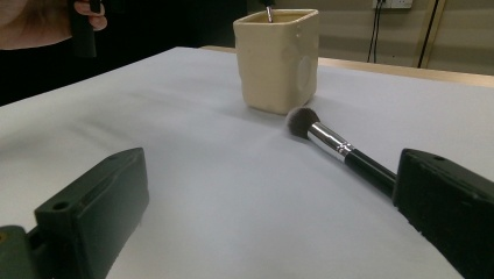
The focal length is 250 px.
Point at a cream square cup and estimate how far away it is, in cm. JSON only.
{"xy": [276, 45], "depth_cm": 26.4}
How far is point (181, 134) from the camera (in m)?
0.309
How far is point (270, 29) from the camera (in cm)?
25.8
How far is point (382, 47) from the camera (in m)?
1.322
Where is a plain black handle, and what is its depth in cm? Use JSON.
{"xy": [362, 165], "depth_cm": 20.8}
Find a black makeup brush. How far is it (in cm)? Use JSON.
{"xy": [305, 127], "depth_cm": 26.0}
